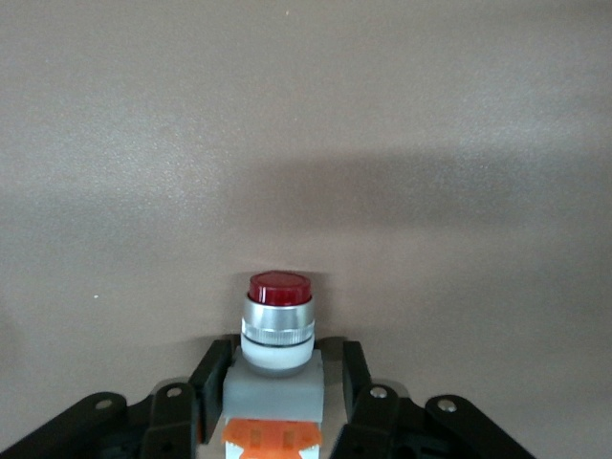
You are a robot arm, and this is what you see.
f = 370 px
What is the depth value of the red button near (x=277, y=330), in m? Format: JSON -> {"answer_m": 0.132}
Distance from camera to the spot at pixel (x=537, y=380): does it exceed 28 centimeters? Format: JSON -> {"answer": false}
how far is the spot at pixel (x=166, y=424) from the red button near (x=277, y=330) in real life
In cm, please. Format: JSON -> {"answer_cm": 4.8}
